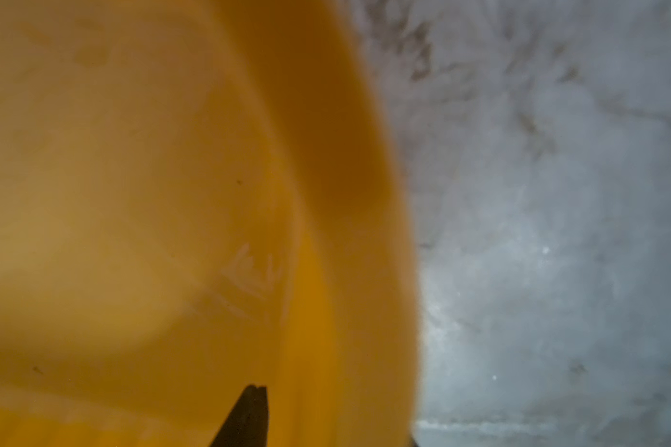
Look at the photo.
Query: my fingertips and the tub near (109,180), less than 4 cm apart?
Result: no
